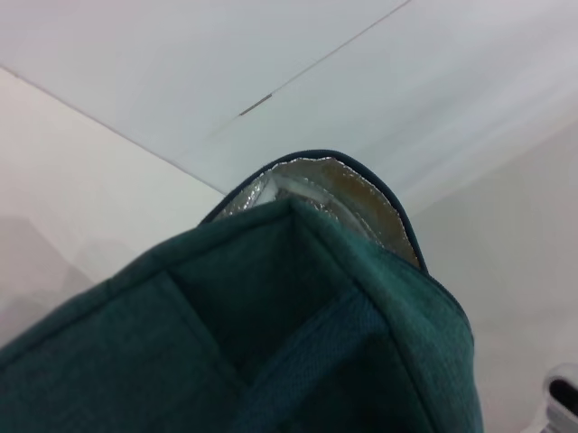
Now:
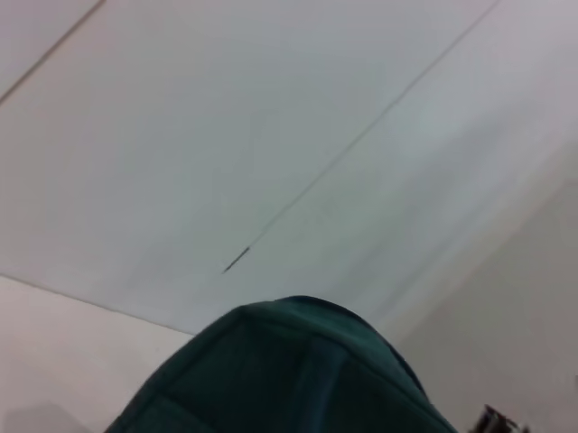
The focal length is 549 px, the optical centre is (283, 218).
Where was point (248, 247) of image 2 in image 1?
[268, 95]
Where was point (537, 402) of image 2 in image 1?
[511, 308]
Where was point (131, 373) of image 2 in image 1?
[119, 203]
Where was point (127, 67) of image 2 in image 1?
out of view
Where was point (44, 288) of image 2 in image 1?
[32, 89]
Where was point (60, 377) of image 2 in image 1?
[37, 192]
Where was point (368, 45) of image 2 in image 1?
out of view
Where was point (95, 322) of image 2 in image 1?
[86, 141]
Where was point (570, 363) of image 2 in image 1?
[554, 278]
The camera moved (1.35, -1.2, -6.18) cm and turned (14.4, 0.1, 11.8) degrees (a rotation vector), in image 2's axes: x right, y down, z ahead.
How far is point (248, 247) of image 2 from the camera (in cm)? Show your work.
In image 1: (268, 95)
Lens distortion: small
Without the rotation = (268, 95) rotated by (-14.4, -0.1, -11.8) degrees = (257, 240)
Parallax in x = 257 - 248 = 9 px, too small to triangulate
Depth ≈ 69.2 cm
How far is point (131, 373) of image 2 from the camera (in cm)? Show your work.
In image 1: (119, 203)
Lens distortion: small
Without the rotation = (119, 203) rotated by (-14.4, -0.1, -11.8) degrees = (127, 378)
Parallax in y = 378 - 373 = 5 px, too small to triangulate
Depth ≈ 53.5 cm
